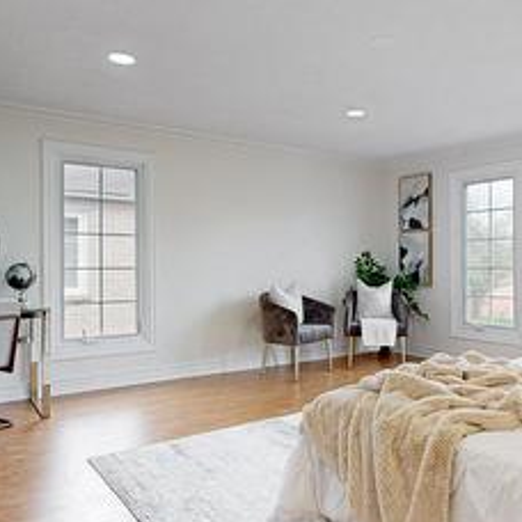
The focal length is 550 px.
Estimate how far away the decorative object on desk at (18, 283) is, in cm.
433.6
